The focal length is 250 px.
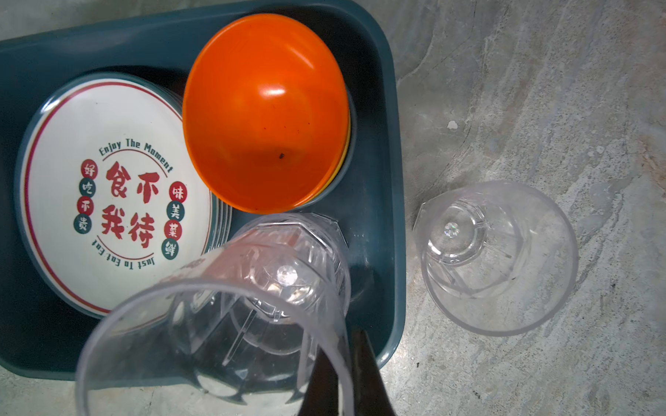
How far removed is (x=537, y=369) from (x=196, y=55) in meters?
0.394

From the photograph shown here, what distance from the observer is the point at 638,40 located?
0.615 feet

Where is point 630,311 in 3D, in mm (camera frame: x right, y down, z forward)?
(260, 85, 207)

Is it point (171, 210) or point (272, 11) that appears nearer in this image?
point (272, 11)

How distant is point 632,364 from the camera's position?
211 mm

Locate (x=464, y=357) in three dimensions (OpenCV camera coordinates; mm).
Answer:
(124, 132, 233)

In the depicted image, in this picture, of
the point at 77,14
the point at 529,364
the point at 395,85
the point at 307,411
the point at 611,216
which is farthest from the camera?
the point at 77,14

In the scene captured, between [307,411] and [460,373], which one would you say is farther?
[460,373]

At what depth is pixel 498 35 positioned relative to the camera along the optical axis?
204mm

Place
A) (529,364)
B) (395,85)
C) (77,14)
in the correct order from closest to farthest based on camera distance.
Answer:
1. (395,85)
2. (529,364)
3. (77,14)

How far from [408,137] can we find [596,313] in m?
0.221

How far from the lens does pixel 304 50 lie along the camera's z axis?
0.476 feet

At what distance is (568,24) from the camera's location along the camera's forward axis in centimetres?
19.5

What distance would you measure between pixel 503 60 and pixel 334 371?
0.256 m

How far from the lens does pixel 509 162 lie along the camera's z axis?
212 millimetres

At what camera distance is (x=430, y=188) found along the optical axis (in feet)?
0.736

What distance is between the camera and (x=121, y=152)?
236 mm

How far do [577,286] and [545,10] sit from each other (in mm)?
226

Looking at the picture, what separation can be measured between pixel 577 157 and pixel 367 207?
18.3 cm

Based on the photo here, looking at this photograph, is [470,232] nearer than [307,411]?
No

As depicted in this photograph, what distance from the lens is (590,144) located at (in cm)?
20.0

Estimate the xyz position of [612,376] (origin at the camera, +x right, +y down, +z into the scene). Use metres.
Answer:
(0.250, 0.141, 0.214)

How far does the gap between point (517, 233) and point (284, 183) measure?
8.09 inches
